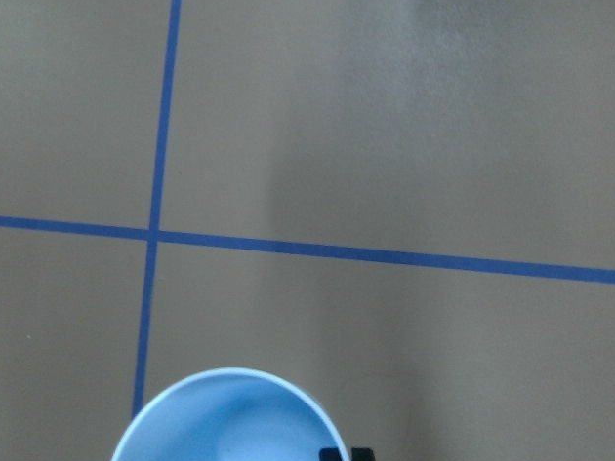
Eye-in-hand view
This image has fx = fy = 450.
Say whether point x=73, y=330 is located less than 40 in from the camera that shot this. Yes
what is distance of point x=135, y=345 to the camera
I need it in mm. 408 mm
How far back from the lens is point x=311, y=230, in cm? 38.1 cm
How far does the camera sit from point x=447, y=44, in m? 0.365 m
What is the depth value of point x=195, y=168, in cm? 40.4 cm
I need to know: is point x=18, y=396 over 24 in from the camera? No
